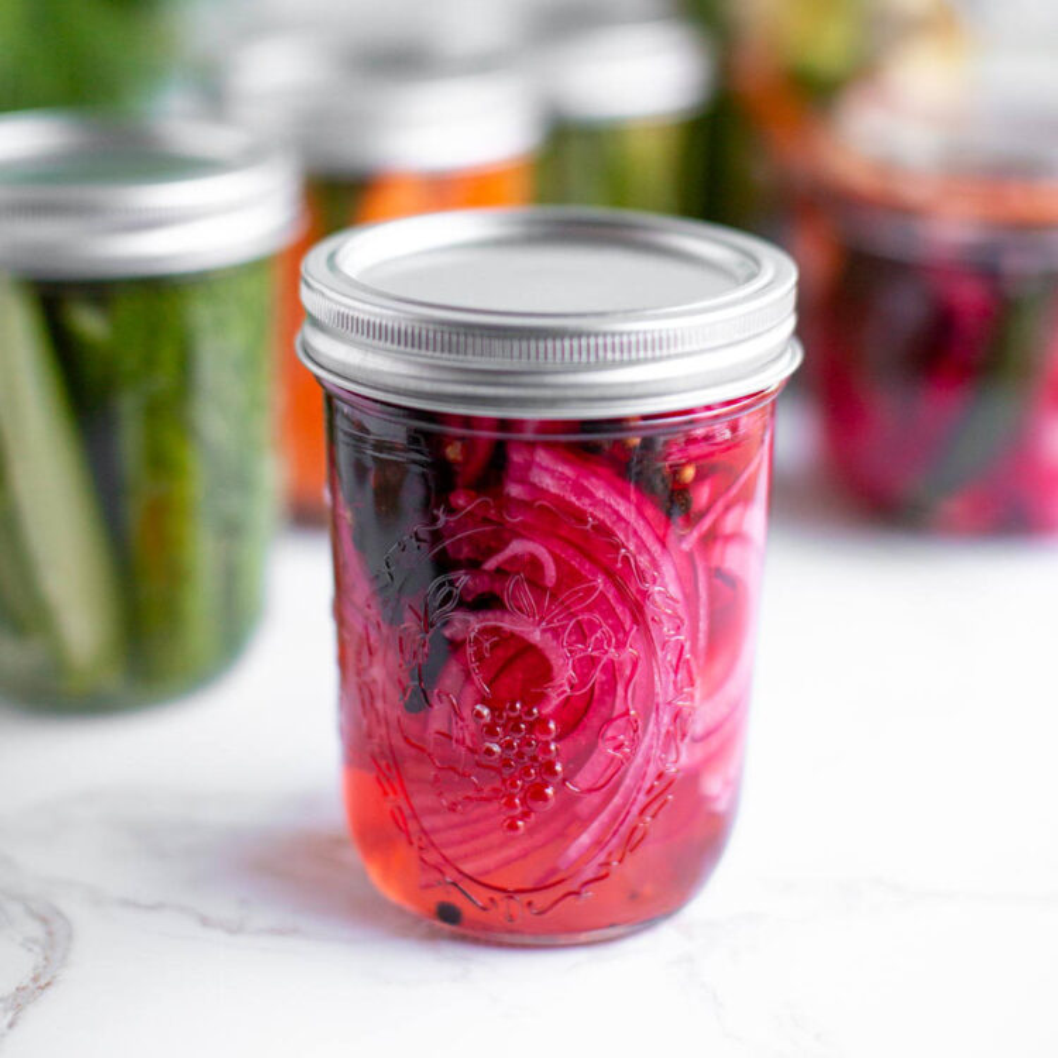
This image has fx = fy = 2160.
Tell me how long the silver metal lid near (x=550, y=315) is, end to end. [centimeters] Roughly 9 cm.
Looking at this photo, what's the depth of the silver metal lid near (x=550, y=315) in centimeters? Roughly 38 cm.
